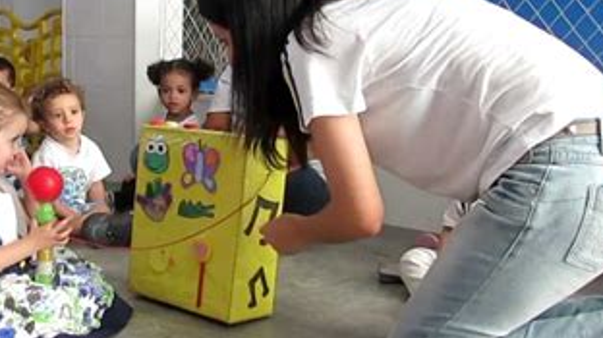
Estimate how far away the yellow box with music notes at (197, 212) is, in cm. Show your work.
Edge pixels: (211, 130), (212, 319)
True size ≈ 35.0 cm
Size in the image = √((212 - 211)² + (319 - 130)²) = 189 px
Focal length ≈ 890 px
Depth = focal length × true size / size in the image = 890 × 35.0 / 189 = 164.8 cm
